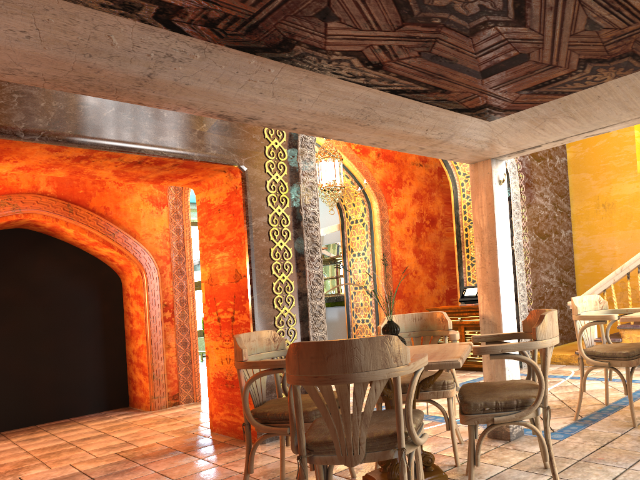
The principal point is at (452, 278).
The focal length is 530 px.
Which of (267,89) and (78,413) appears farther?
(78,413)

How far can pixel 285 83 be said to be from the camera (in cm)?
281

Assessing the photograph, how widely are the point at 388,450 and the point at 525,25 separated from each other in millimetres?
2156

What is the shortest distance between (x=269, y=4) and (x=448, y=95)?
1379 millimetres

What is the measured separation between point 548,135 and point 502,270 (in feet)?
4.03

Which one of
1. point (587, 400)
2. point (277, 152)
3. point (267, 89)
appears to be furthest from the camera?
point (587, 400)

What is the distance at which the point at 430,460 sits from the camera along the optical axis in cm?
367

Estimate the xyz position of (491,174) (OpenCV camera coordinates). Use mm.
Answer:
(362, -909, 4648)

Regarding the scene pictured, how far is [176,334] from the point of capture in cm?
767

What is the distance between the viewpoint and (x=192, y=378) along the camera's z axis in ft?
25.5

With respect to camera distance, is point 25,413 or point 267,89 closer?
point 267,89

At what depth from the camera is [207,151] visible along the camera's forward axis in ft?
16.2

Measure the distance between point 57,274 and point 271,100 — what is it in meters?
6.33

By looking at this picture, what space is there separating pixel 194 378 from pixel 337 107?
6.05 metres

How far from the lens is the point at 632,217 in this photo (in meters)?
9.19

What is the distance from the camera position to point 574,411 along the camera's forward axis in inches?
215

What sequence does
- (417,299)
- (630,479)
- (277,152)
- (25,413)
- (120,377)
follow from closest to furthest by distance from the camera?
(630,479)
(277,152)
(25,413)
(120,377)
(417,299)

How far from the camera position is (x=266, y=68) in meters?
2.66

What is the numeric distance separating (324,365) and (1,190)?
244 inches

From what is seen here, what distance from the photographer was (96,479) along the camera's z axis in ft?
14.8

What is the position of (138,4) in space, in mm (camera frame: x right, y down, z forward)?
(-1202, -1047, 2034)

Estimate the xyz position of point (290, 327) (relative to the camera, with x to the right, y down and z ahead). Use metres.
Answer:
(-1.61, 0.51, 5.46)

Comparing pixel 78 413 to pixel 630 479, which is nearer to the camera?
pixel 630 479
